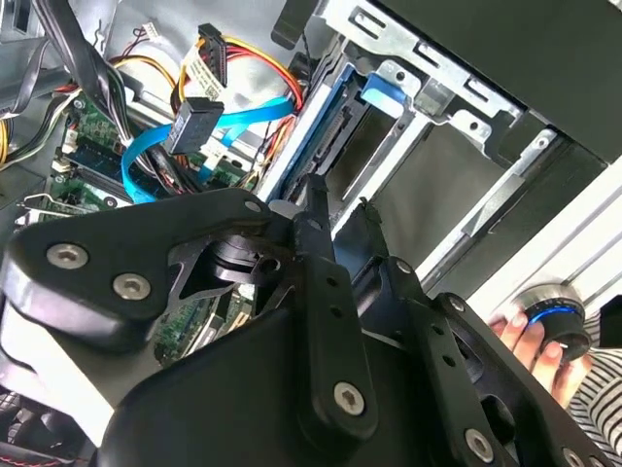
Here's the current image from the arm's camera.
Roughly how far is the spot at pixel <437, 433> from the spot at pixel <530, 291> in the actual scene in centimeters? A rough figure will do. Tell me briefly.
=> The distance is about 38 cm.
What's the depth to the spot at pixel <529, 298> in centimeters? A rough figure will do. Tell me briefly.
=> Around 39 cm.
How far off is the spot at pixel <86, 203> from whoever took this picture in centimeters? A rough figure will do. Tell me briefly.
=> Roughly 33 cm from the viewpoint.
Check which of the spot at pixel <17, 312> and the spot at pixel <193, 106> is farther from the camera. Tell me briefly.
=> The spot at pixel <193, 106>, it's more distant.
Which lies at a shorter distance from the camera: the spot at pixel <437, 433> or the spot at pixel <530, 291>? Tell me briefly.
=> The nearer one is the spot at pixel <437, 433>.
